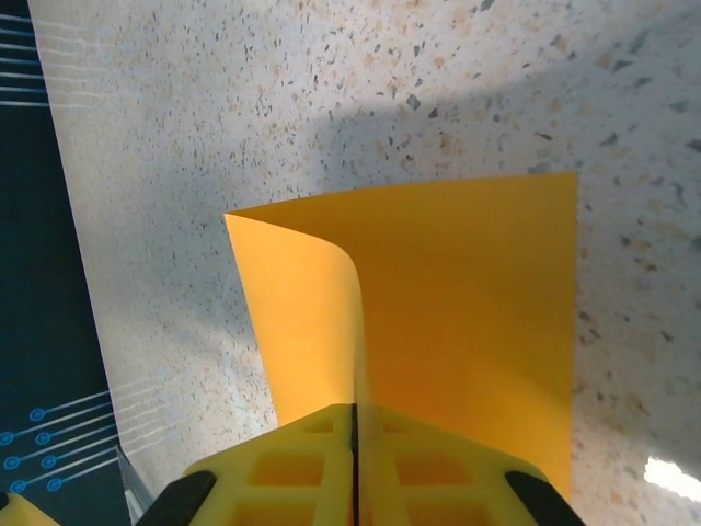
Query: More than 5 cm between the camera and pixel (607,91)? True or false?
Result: True.
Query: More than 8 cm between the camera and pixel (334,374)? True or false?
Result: True.
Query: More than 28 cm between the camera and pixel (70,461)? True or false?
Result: True.
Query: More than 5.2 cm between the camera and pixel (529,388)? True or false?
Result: True.
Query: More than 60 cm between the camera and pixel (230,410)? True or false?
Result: False.
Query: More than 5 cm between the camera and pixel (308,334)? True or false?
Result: True.
